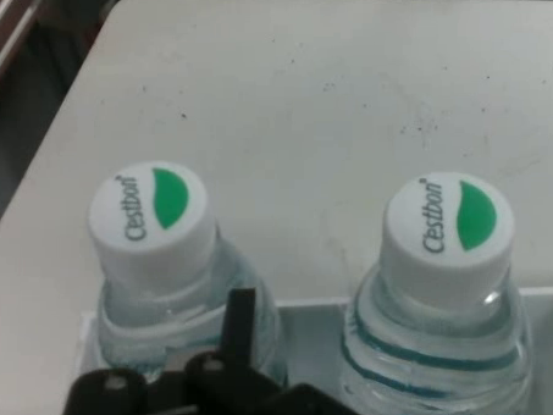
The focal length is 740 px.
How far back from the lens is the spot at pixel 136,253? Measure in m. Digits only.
0.184
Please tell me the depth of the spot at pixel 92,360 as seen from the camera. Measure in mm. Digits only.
303
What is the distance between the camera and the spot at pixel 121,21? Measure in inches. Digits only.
22.3
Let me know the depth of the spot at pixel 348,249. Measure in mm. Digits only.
409
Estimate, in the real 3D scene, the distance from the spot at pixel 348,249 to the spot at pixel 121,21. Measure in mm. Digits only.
278
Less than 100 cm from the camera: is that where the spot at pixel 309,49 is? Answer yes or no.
Yes
